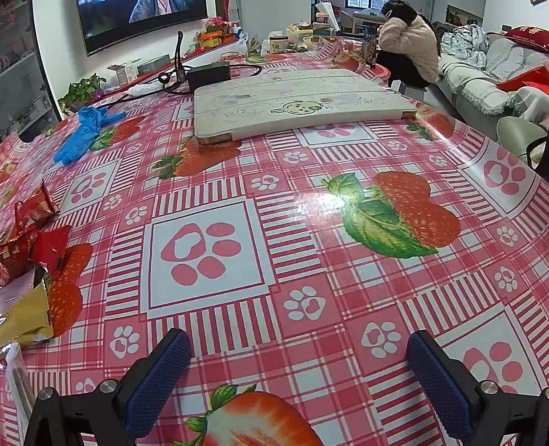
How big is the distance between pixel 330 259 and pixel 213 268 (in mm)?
62

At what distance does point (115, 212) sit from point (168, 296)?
97 mm

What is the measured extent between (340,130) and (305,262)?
0.154 meters

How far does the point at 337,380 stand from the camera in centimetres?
9.1

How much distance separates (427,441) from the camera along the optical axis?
65 mm

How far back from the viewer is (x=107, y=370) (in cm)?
9.6

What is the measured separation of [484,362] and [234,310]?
13.0 cm

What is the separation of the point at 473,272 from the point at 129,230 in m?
0.221

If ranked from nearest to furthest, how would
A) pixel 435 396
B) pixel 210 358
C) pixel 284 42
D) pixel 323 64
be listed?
pixel 435 396, pixel 210 358, pixel 323 64, pixel 284 42

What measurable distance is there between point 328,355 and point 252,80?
0.351 meters

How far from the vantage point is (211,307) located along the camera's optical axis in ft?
0.389

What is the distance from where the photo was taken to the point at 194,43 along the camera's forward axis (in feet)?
8.046

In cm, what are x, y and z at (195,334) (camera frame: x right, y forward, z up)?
(-3.8, 10.9, -5.1)

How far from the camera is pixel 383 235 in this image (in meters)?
0.140

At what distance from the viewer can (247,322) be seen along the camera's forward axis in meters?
0.112

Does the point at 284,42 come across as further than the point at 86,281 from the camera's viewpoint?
Yes

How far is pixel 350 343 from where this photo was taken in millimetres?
102

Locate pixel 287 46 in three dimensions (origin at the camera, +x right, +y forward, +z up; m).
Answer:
(0.042, 1.113, 0.915)

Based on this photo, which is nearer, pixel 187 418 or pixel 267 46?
pixel 187 418

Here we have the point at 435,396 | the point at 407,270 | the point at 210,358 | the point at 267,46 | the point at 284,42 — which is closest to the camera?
the point at 435,396

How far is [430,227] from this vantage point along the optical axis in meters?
0.142

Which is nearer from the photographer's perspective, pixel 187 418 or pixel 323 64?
pixel 187 418

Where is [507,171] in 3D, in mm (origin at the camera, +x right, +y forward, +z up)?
(197, 153, 54)
